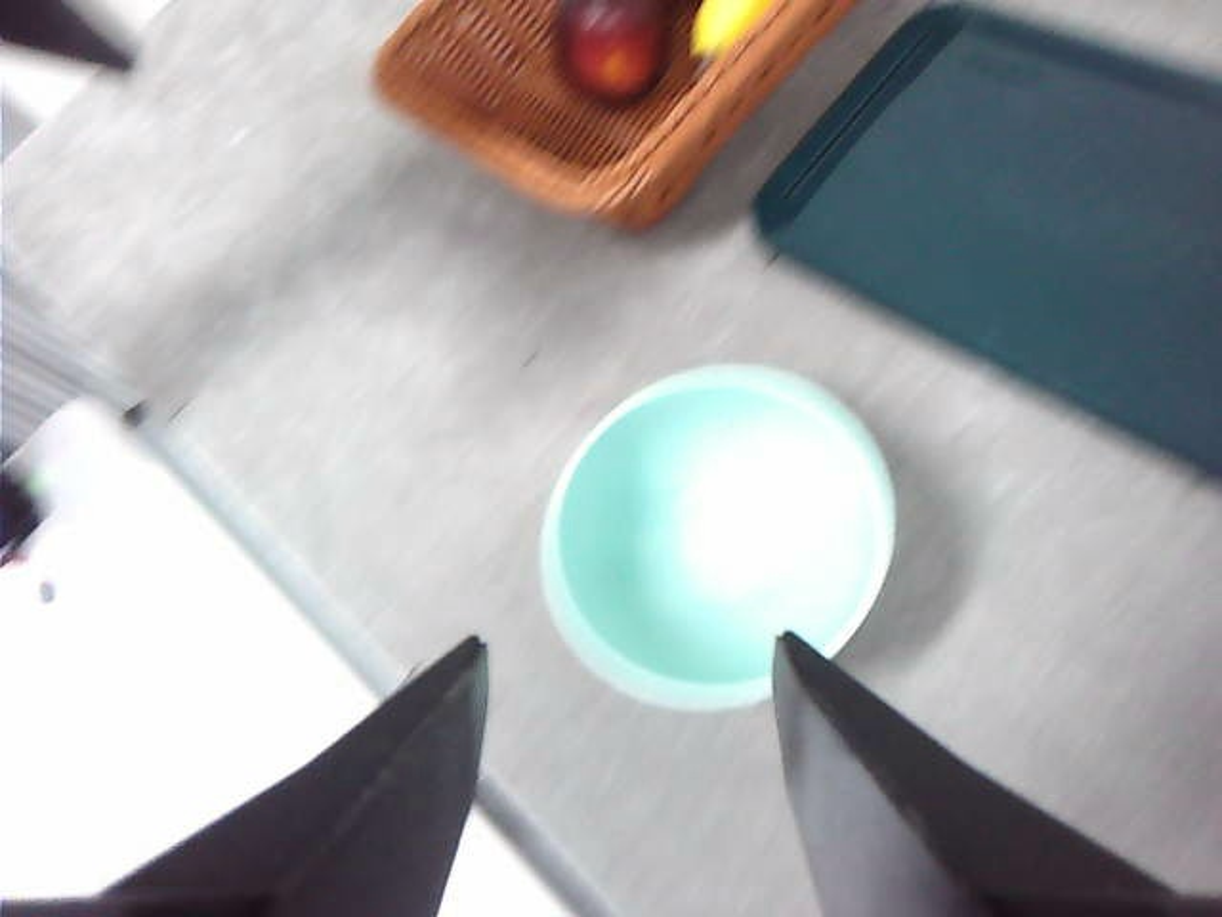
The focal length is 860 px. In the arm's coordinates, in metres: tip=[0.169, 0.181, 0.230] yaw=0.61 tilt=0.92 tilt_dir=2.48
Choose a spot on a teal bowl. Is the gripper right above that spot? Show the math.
Teal bowl: pixel (718, 520)
Where the gripper would land: (839, 817)
Offset right in the image ≈ -0.036 m
Offset up in the image ≈ 0.113 m
Image right, in the arm's axes = (cos(yaw), sin(yaw)) = (cos(0.61), sin(0.61)) = (0.820, 0.573)
Image up, in the arm's axes = (-sin(yaw), cos(yaw)) = (-0.573, 0.820)
Move = offset right * image right + offset up * image up = -0.036 * (0.820, 0.573) + 0.113 * (-0.573, 0.820) = (-0.094, 0.072) m
Goal = tip + move = (0.169, 0.181) + (-0.094, 0.072) = (0.075, 0.253) m
Distance to move = sqrt((-0.094)^2 + 0.072^2) = 0.118 m
Lined up (within 0.02 m)? 0.118 >= 0.02, so no
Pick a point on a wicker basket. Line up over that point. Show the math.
Wicker basket: pixel (468, 67)
Where the gripper would land: (839, 817)
Offset right in the image ≈ -0.152 m
Offset up in the image ≈ 0.380 m
Image right, in the arm's axes = (cos(yaw), sin(yaw)) = (cos(0.61), sin(0.61)) = (0.820, 0.573)
Image up, in the arm's axes = (-sin(yaw), cos(yaw)) = (-0.573, 0.820)
Move = offset right * image right + offset up * image up = -0.152 * (0.820, 0.573) + 0.380 * (-0.573, 0.820) = (-0.342, 0.225) m
Goal = tip + move = (0.169, 0.181) + (-0.342, 0.225) = (-0.173, 0.406) m
Distance to move = sqrt((-0.342)^2 + 0.225^2) = 0.409 m
Lined up already (within 0.02 m)? 0.409 >= 0.02, so no
